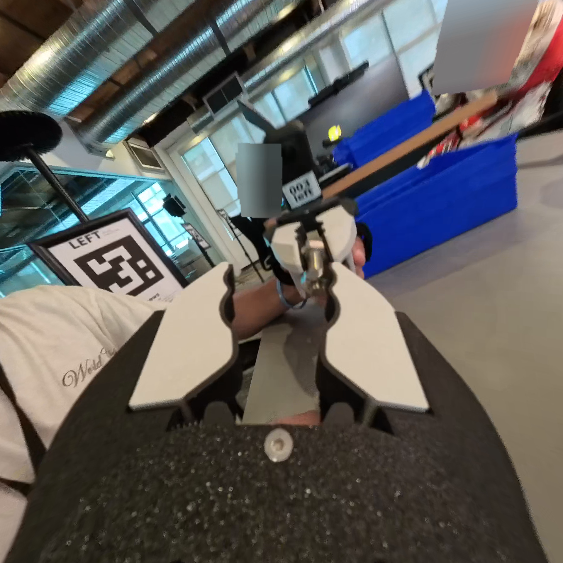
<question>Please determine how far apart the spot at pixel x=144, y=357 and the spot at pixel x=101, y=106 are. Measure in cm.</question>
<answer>About 415.8 cm</answer>
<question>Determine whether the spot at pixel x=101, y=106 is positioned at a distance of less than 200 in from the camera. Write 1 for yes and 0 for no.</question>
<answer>1</answer>
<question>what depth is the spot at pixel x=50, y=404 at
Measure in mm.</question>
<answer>About 294 mm</answer>
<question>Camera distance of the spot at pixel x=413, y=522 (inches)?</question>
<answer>About 1.6 in</answer>
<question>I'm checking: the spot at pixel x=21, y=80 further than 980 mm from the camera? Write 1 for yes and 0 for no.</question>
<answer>1</answer>
